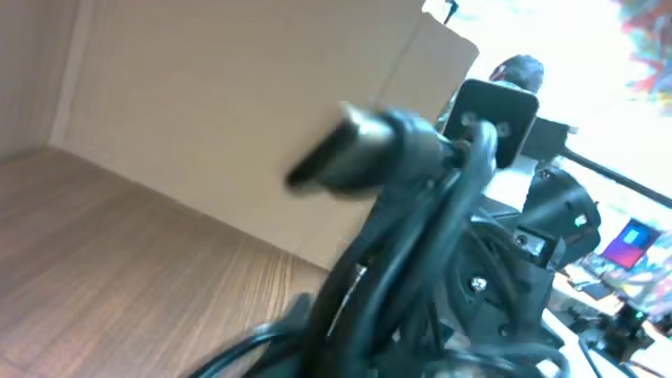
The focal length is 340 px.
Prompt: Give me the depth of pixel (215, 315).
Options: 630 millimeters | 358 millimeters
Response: 630 millimeters

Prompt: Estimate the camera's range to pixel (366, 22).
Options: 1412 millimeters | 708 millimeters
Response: 708 millimeters

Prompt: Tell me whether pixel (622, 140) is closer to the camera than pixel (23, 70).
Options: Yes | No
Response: No

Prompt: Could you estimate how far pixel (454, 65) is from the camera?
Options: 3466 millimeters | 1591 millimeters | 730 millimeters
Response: 730 millimeters

